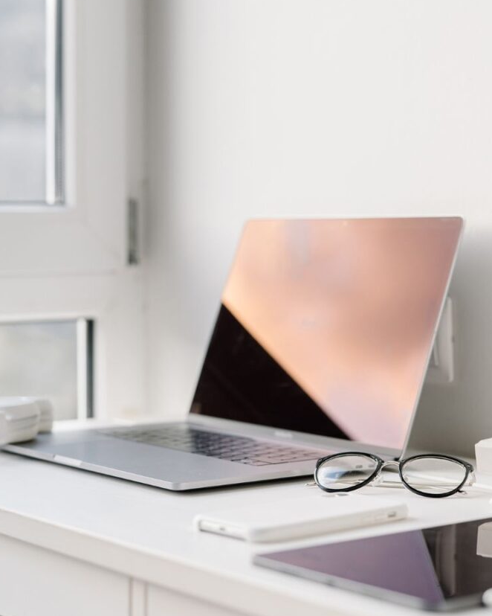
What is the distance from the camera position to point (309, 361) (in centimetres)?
129

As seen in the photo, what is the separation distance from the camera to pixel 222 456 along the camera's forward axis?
1.16 metres

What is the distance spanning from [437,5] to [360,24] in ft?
0.41

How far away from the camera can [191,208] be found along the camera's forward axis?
63.2 inches

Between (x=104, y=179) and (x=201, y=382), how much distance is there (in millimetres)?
385

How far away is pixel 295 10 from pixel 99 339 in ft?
1.87

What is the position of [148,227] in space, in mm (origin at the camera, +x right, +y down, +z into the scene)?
(-150, -124, 1692)

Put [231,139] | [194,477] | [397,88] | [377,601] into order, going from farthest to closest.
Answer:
[231,139] → [397,88] → [194,477] → [377,601]

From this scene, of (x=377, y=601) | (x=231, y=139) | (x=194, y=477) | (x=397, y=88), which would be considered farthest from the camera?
(x=231, y=139)

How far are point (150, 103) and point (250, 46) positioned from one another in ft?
0.80

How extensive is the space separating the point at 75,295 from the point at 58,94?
0.97ft

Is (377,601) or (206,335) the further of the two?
(206,335)

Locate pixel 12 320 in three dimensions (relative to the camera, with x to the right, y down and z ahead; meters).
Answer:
(-0.33, 0.02, 1.57)

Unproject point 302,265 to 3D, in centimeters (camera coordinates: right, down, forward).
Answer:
(7, -5, 134)

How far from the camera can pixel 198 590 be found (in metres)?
0.77

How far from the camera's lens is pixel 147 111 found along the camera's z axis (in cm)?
169

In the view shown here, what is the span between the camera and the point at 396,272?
1.22 metres

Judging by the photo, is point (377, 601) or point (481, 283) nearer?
point (377, 601)

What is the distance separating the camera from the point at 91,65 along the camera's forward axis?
1610 mm

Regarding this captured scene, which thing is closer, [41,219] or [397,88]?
[397,88]

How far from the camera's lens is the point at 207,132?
1.57 meters

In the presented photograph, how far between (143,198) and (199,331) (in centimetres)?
24

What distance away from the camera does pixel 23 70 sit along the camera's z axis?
1.58m
